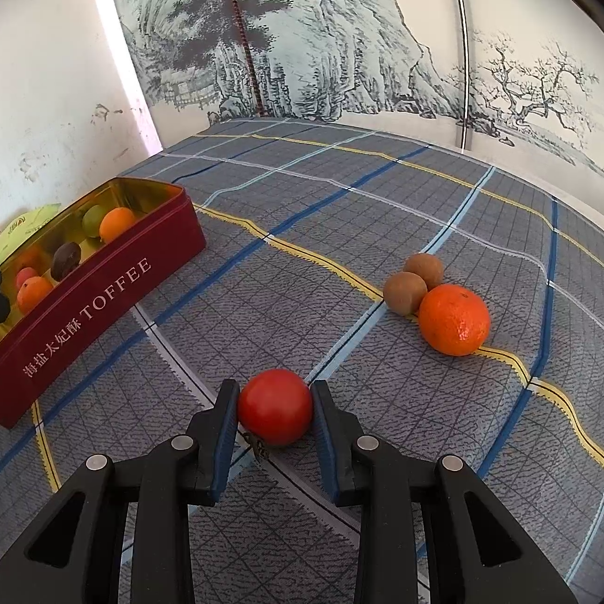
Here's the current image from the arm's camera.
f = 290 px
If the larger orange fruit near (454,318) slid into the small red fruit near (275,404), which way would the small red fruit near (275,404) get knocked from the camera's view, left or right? left
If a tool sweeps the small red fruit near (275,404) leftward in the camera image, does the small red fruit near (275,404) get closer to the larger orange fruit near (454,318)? no
